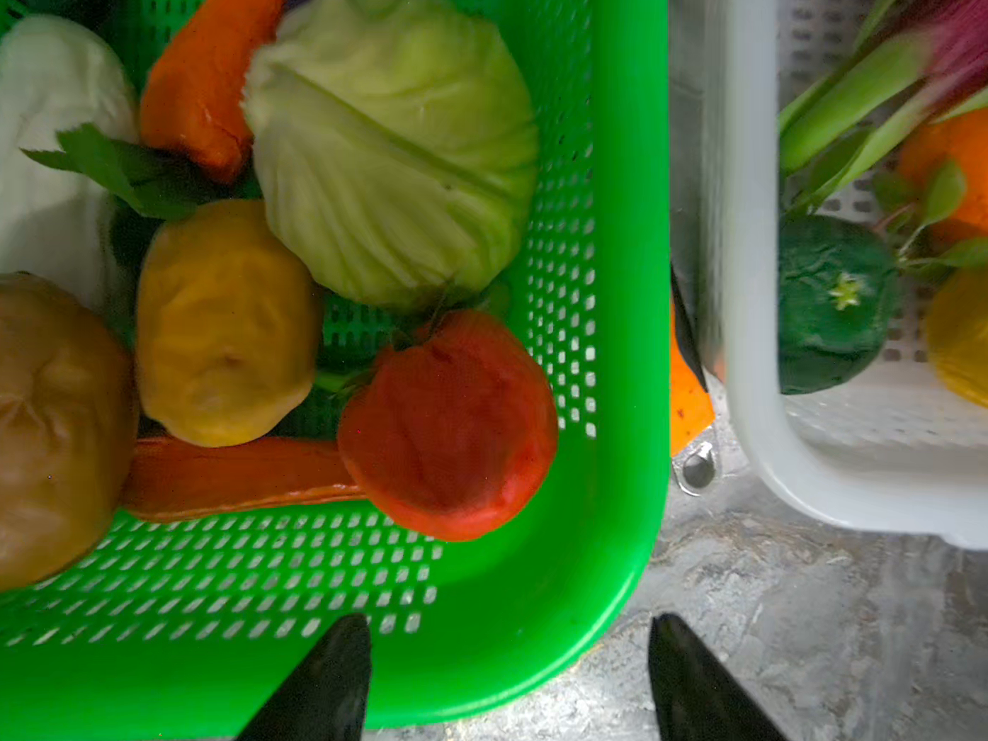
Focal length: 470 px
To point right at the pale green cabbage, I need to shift 32 millimetres left and 88 millimetres up.
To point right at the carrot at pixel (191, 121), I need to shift 112 millimetres left and 87 millimetres up.
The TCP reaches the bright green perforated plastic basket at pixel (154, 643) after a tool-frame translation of 100 millimetres left, 36 millimetres down and 28 millimetres forward.
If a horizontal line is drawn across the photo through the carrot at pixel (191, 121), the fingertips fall below it.
